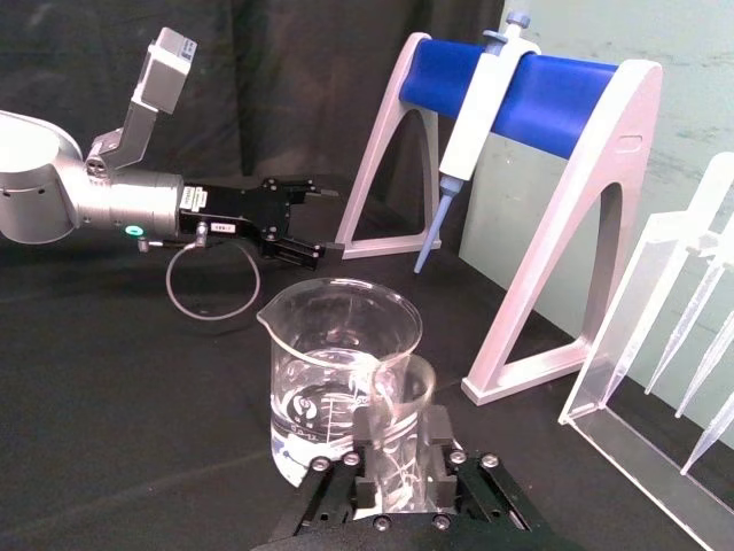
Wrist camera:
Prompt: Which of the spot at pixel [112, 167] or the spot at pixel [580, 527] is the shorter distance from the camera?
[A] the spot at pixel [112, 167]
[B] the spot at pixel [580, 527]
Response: B

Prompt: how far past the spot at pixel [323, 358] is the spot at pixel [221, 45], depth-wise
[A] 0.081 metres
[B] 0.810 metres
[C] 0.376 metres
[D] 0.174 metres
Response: C

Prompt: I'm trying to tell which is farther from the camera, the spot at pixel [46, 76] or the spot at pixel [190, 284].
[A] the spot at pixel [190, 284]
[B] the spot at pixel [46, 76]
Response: B

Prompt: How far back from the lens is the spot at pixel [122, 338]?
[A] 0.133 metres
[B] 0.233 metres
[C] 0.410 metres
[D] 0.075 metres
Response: C

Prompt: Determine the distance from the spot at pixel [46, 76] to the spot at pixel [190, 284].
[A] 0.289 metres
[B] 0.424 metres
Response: B

